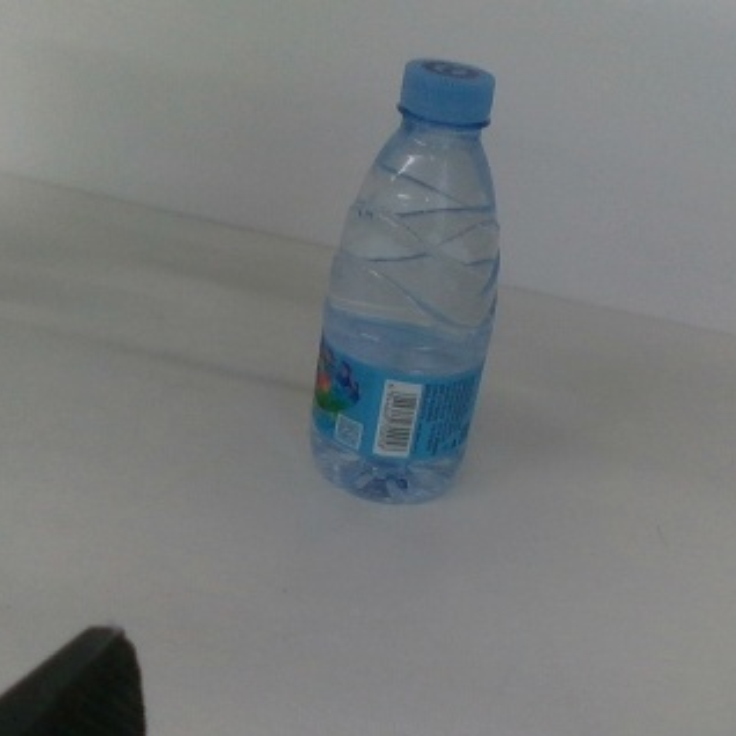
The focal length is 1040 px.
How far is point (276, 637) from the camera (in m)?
0.34
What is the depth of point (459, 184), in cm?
36.7
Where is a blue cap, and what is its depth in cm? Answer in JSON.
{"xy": [443, 89], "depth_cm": 35.0}
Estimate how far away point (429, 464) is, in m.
0.42
